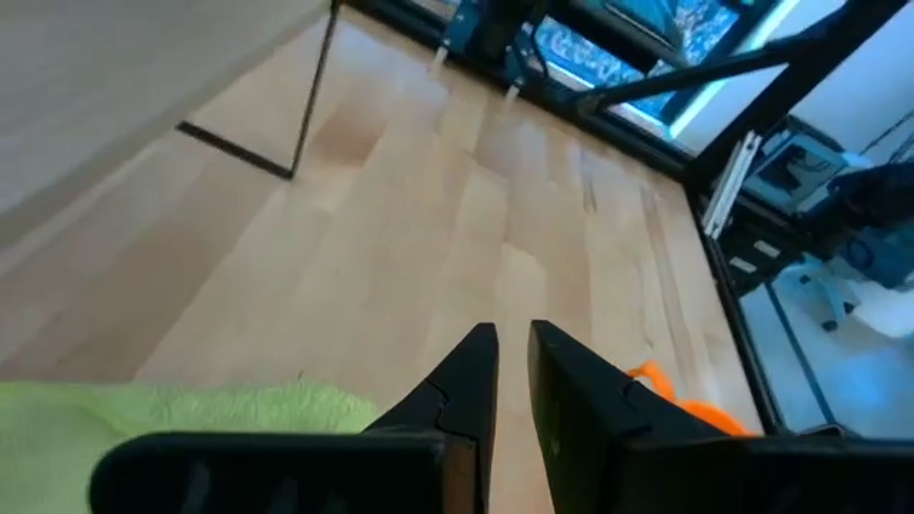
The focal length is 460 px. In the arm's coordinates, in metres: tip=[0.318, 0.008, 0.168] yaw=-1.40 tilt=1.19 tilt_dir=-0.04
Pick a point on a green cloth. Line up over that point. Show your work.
Green cloth: pixel (67, 421)
Going straight down, the gripper lands: below the image
Error right in the image ≈ -0.120 m
Error up in the image ≈ 0.031 m
Image right, in the arm's axes = (cos(yaw), sin(yaw)) = (cos(-1.40), sin(-1.40)) = (0.170, -0.985)
Image up, in the arm's axes = (-sin(yaw), cos(yaw)) = (0.985, 0.170)
Move = error right · image right + error up · image up = -0.120 · (0.170, -0.985) + 0.031 · (0.985, 0.170) = (0.010, 0.123) m
Goal = tip + move = (0.318, 0.008) + (0.010, 0.123) = (0.328, 0.131) m
Length of the move = √(0.010² + 0.123²) = 0.123 m
Lined up before the move (within 0.02 m)? 0.123 ≥ 0.02, so no
